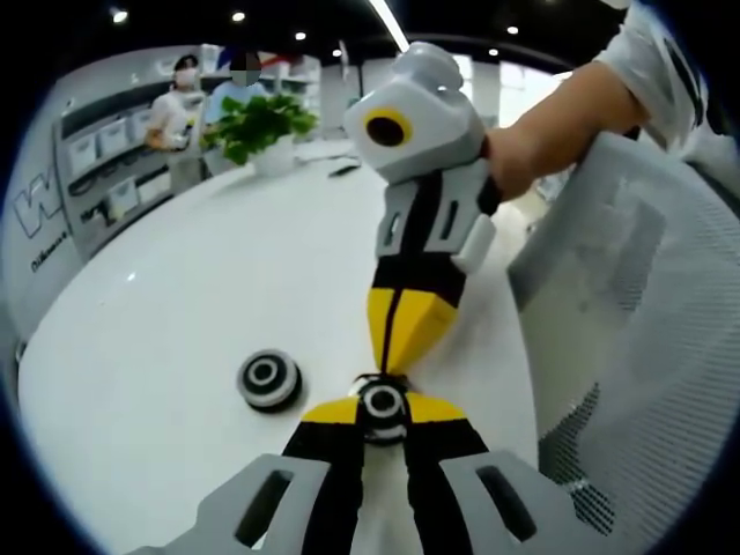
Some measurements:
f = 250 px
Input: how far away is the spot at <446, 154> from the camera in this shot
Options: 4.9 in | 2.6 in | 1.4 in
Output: 4.9 in
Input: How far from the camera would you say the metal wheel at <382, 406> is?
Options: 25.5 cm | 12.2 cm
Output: 12.2 cm
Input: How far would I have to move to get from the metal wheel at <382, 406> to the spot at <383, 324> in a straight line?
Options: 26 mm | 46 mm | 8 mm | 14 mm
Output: 46 mm
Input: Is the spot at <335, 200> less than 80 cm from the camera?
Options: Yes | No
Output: Yes
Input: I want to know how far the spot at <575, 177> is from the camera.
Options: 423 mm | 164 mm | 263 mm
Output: 164 mm
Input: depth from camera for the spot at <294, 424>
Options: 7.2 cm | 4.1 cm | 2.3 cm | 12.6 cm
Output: 12.6 cm
